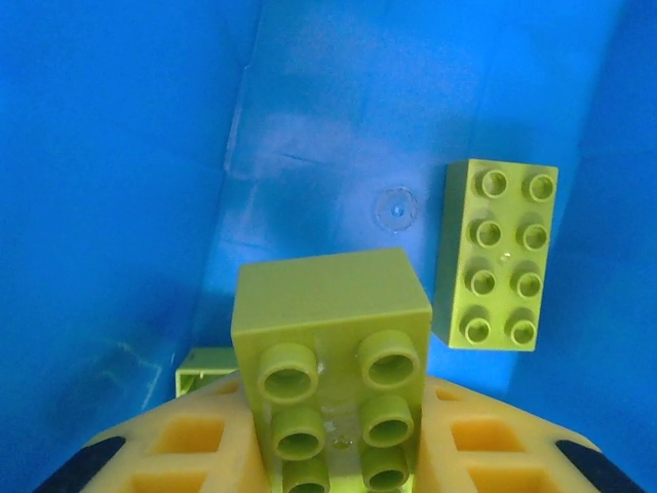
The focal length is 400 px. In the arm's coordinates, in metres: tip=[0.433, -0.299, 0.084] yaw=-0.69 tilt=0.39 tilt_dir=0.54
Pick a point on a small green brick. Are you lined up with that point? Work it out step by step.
Small green brick: pixel (498, 202)
Where the gripper would land: (339, 398)
Gap right in the image ≈ 0.057 m
Gap up in the image ≈ 0.046 m
Image right, in the arm's axes = (cos(yaw), sin(yaw)) = (cos(-0.69), sin(-0.69)) = (0.771, -0.637)
Image up, in the arm's axes = (-sin(yaw), cos(yaw)) = (0.637, 0.771)
Move = gap right · image right + gap up · image up = 0.057 · (0.771, -0.637) + 0.046 · (0.637, 0.771) = (0.073, -0.001) m
New position = tip + move = (0.433, -0.299) + (0.073, -0.001) = (0.506, -0.300) m
Distance to move = √(0.073² + (-0.001)²) = 0.073 m
Lined up (within 0.02 m)? 0.073 ≥ 0.02, so no
